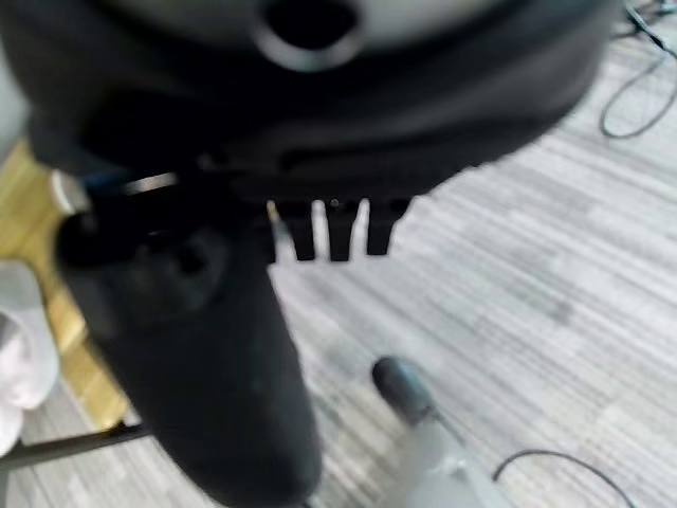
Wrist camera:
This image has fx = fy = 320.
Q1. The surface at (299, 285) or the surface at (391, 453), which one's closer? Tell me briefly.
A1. Going with the surface at (391, 453).

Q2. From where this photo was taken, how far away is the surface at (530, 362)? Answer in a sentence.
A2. The depth is 493 mm.

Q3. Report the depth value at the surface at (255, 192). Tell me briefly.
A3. Looks like 65 mm.

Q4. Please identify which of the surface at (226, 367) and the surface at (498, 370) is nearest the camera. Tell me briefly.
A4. Going with the surface at (226, 367).

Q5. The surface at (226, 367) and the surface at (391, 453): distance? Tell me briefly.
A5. Approximately 536 mm.

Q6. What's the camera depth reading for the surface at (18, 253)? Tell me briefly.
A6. Somewhere near 462 mm.

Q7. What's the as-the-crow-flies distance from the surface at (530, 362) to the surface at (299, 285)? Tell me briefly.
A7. Roughly 418 mm.

